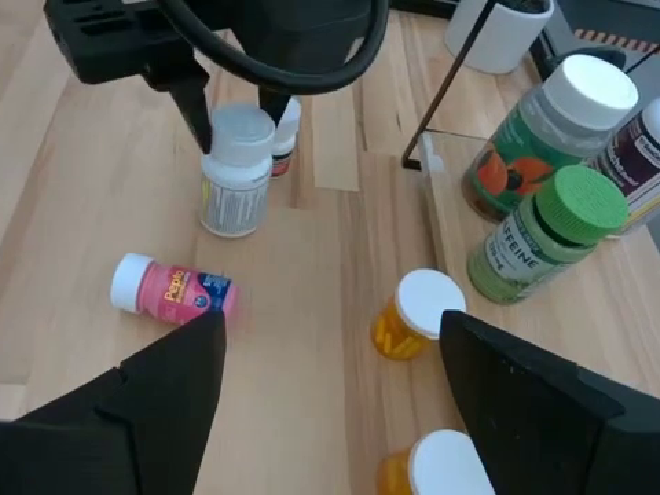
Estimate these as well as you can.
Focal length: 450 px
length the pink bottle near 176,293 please Measured end to end, the pink bottle near 176,293 is approximately 3.0in.
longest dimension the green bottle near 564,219 Taking its longest dimension, the green bottle near 564,219 measures about 4.0in.
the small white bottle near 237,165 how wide Edge to edge, the small white bottle near 237,165 spans 1.8in.
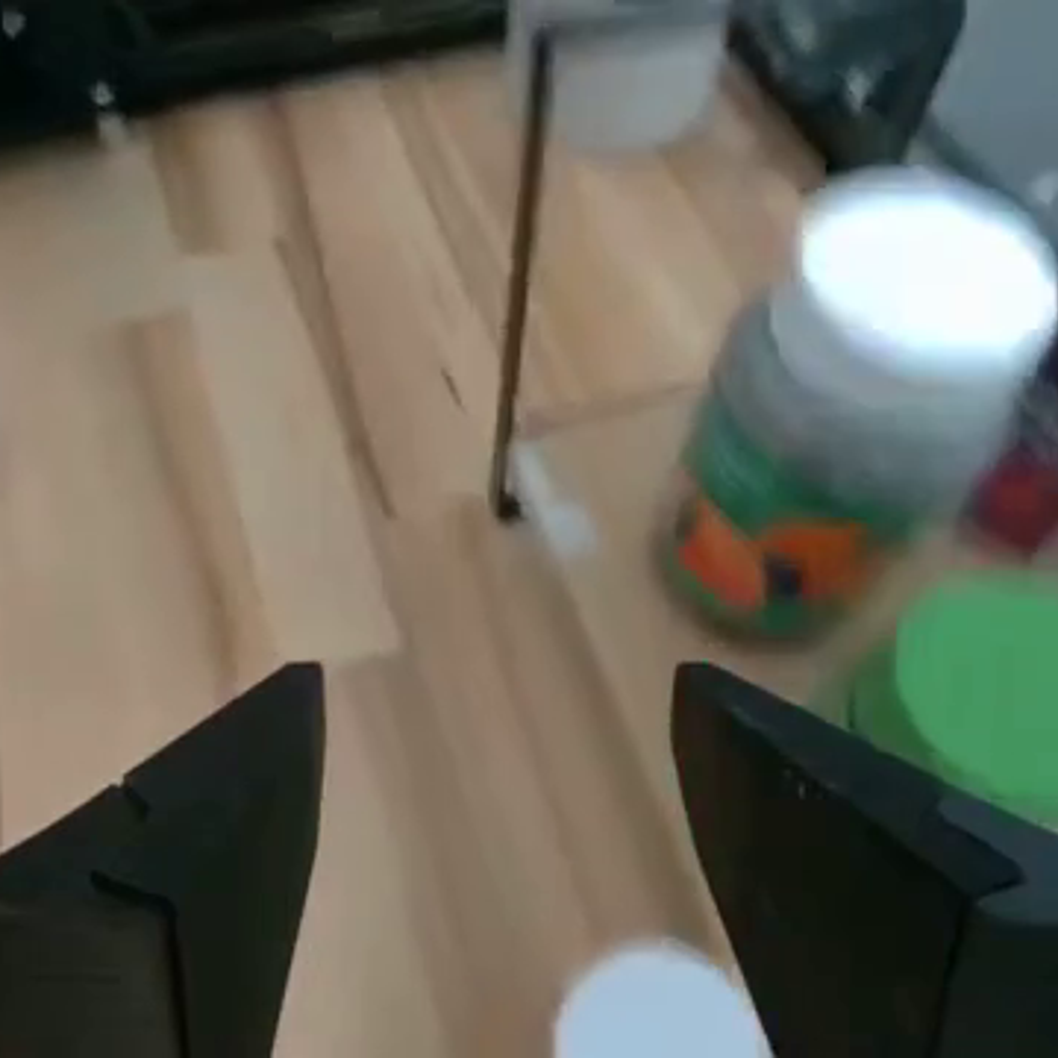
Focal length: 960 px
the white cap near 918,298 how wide Edge to edge, the white cap near 918,298 spans 1.9in.
